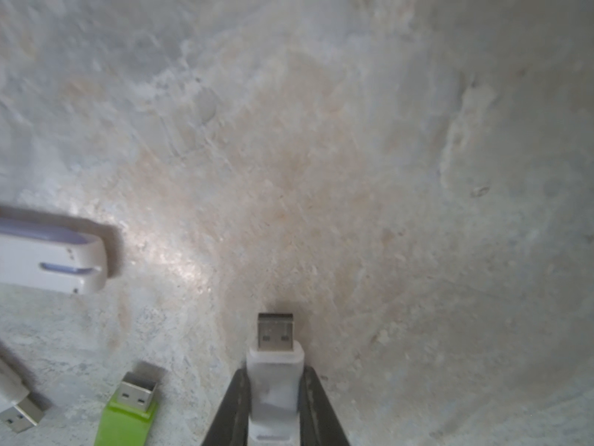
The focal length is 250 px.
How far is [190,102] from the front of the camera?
2.72 inches

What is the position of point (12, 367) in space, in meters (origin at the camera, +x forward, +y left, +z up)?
(0.088, 0.116, -0.055)

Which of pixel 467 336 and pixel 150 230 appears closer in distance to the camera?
pixel 150 230

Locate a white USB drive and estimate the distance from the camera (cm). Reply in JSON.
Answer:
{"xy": [275, 392], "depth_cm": 8.1}

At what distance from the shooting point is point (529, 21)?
0.072 m

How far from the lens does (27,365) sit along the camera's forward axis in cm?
8.8

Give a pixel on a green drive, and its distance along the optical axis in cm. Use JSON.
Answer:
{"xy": [127, 414], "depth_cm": 8.8}

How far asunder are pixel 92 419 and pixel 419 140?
16.3cm

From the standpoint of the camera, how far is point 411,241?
0.086 meters

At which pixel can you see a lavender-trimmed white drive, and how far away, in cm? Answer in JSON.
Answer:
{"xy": [16, 252], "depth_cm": 6.7}

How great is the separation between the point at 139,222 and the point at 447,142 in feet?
0.317

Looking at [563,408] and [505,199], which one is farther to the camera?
[563,408]

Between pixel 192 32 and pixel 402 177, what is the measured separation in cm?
7.0

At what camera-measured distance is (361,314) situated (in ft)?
0.303

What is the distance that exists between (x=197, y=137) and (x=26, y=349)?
105 mm

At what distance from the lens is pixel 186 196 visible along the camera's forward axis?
76mm

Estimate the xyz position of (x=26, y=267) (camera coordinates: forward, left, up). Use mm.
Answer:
(68, 83, -12)

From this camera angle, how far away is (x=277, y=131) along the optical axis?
7.3 centimetres

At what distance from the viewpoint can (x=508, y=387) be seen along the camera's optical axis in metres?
0.106
